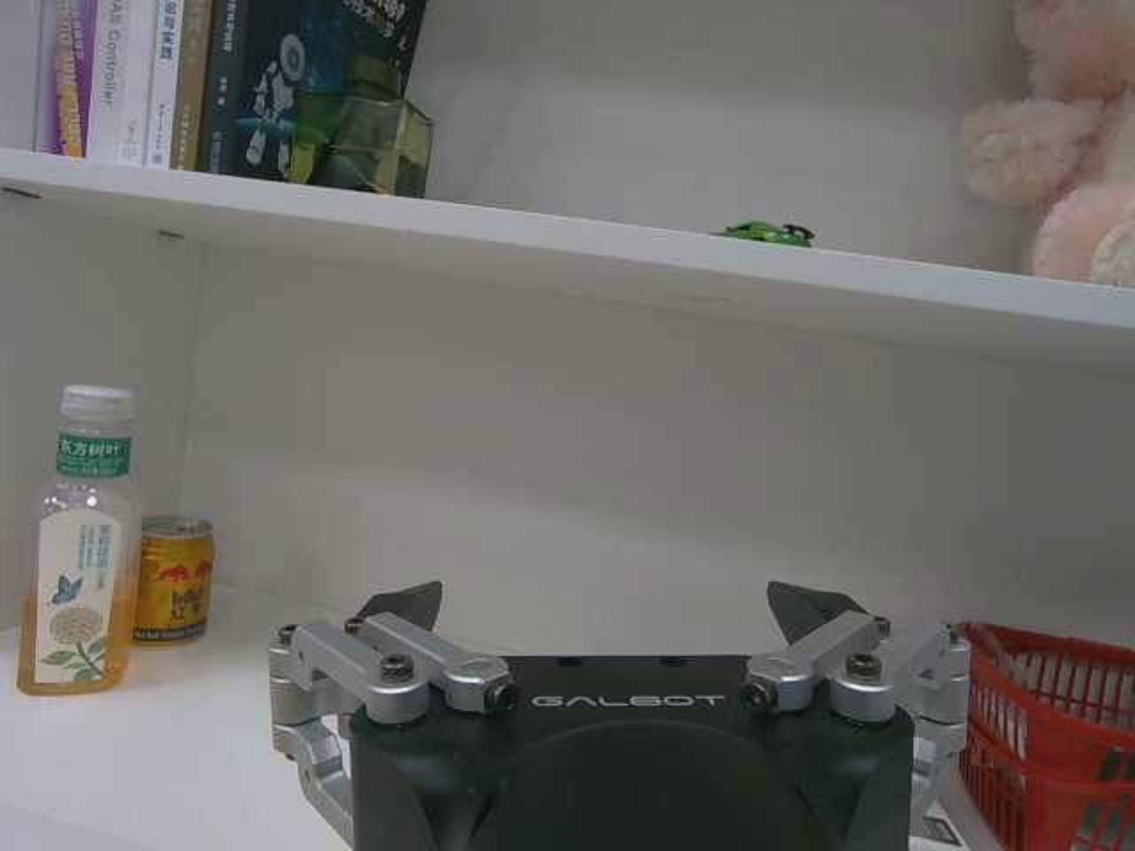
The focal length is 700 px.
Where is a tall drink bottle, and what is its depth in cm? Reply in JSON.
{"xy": [77, 541], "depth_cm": 44.5}
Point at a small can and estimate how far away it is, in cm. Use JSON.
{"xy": [171, 578], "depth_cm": 53.3}
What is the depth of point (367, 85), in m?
0.50
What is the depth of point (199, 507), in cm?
68.7
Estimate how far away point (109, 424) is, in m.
0.46
